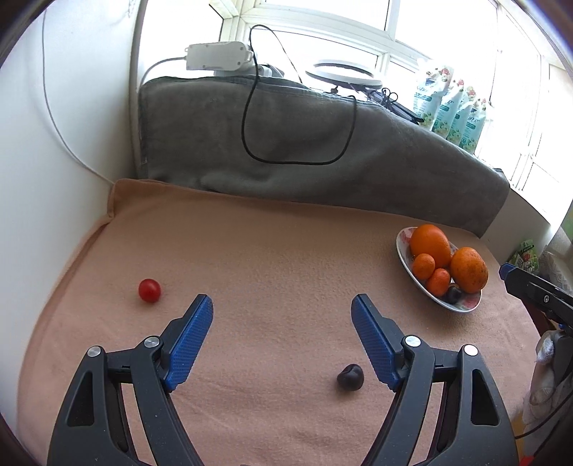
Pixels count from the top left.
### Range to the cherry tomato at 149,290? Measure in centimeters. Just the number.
18.9

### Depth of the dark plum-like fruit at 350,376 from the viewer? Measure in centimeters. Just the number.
15.2

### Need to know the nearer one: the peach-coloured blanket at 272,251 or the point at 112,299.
point at 112,299

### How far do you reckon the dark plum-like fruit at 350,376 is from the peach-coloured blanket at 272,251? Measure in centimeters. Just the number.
17.9

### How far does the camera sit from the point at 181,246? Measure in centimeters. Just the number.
26.1

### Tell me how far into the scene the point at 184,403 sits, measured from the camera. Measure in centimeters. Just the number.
12.7

